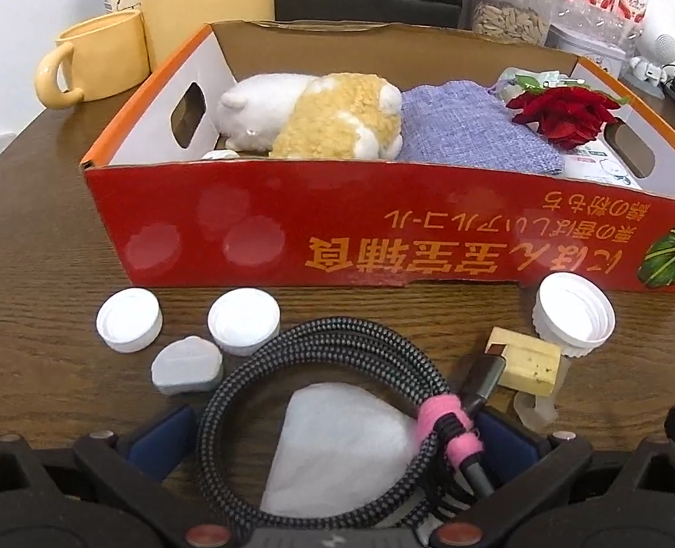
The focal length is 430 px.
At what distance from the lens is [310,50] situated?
12.41 inches

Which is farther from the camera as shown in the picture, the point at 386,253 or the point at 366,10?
the point at 366,10

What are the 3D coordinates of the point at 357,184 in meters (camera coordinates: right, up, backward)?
(0.007, 0.031, -0.148)

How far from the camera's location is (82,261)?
0.674 ft

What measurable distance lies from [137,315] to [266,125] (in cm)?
13.4

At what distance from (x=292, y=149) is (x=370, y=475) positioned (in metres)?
0.144

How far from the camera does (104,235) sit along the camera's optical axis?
0.219 m

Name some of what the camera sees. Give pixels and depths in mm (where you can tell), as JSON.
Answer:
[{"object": "glossy red cardboard box", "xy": [395, 231], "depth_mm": 166}, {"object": "coiled braided cable", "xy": [327, 380]}]

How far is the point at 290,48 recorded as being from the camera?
0.312m

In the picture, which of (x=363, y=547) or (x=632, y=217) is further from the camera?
(x=632, y=217)

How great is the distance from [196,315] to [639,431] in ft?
0.673

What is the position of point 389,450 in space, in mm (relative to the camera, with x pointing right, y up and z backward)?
(17, -57, -131)

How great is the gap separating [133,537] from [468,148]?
0.702ft

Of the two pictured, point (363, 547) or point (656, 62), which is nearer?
point (363, 547)

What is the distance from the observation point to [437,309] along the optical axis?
189 mm

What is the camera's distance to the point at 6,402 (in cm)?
14.5

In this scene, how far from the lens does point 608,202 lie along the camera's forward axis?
15.3 cm

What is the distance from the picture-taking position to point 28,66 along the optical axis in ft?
1.875
